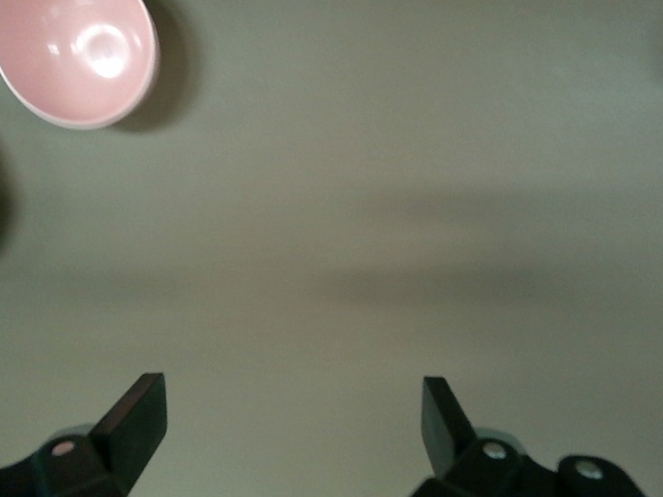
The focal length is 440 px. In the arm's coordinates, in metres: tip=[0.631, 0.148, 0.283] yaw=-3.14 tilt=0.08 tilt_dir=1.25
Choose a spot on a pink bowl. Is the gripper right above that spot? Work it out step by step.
Pink bowl: pixel (71, 33)
Where the gripper would land: (320, 233)
Error right in the picture ≈ -0.222 m
Error up in the picture ≈ 0.190 m
Picture right, in the arm's axes = (cos(yaw), sin(yaw)) = (cos(-3.14), sin(-3.14)) = (-1.000, -0.002)
Picture up, in the arm's axes = (-sin(yaw), cos(yaw)) = (0.002, -1.000)
Move = error right · picture right + error up · picture up = -0.222 · (-1.000, -0.002) + 0.190 · (0.002, -1.000) = (0.222, -0.190) m
Target = tip + move = (0.631, 0.148) + (0.222, -0.190) = (0.853, -0.042) m
Distance to move = √(0.222² + (-0.190)²) = 0.292 m
Lined up (within 0.02 m)? 0.292 ≥ 0.02, so no
